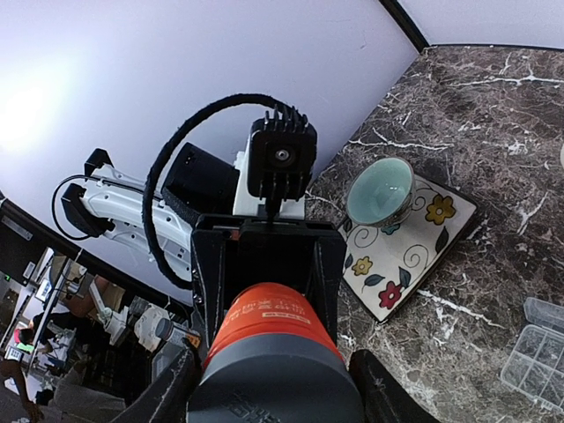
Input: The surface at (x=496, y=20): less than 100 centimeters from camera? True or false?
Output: true
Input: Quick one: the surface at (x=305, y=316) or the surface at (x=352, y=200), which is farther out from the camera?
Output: the surface at (x=352, y=200)
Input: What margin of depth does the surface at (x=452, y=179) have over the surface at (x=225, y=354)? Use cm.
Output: 33.2 centimeters
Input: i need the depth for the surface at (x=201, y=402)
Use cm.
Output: 7.0 centimeters
